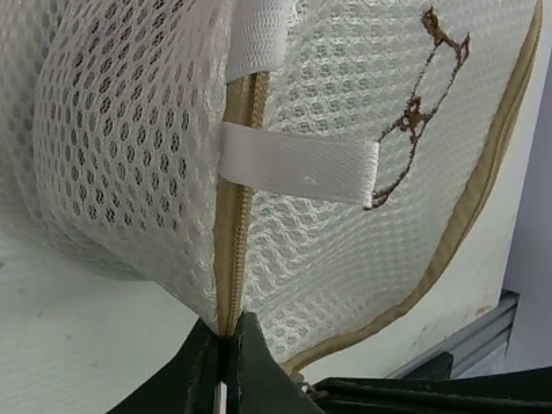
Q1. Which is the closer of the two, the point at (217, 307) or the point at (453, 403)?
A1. Depth-wise, of the point at (217, 307) and the point at (453, 403), the nearer is the point at (217, 307).

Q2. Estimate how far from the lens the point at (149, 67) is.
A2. Seen from the camera, the point at (149, 67) lies at a depth of 0.117 meters.

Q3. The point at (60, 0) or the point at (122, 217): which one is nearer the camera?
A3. Of the point at (122, 217) and the point at (60, 0), the one nearer the lens is the point at (122, 217).

